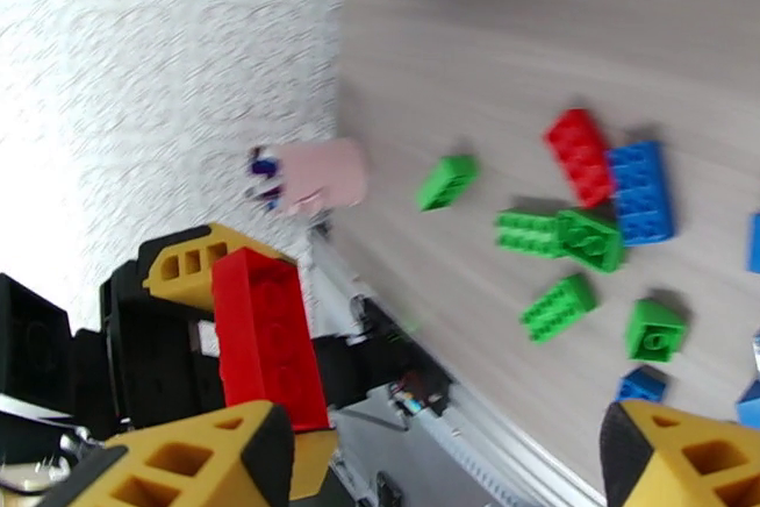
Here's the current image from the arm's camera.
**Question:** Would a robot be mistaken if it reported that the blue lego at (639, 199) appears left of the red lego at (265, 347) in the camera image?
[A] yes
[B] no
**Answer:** A

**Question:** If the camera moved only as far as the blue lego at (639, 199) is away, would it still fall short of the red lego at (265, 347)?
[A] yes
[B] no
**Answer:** B

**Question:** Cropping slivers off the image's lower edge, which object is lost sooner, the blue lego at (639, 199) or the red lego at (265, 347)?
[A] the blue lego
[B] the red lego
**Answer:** B

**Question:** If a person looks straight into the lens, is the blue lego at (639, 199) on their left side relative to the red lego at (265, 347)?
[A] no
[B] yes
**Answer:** B

